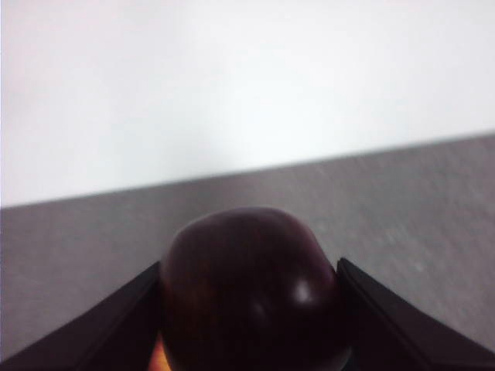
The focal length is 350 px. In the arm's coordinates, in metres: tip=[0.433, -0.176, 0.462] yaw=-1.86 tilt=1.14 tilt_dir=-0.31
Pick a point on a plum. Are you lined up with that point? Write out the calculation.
Plum: pixel (251, 290)
Where the gripper would land, going straight down: (256, 270)
Error right in the image ≈ -0.004 m
Error up in the image ≈ -0.023 m
Image right, in the arm's axes = (cos(yaw), sin(yaw)) = (cos(-1.86), sin(-1.86)) = (-0.285, -0.958)
Image up, in the arm's axes = (-sin(yaw), cos(yaw)) = (0.958, -0.285)
Move = error right × image right + error up × image up = -0.004 × (-0.285, -0.958) + (-0.023) × (0.958, -0.285) = (-0.021, 0.010) m
Goal = tip + move = (0.433, -0.176) + (-0.021, 0.010) = (0.412, -0.166) m
Distance to move = √((-0.021)² + 0.010²) = 0.023 m
Lined up (within 0.02 m)? 0.023 ≥ 0.02, so no
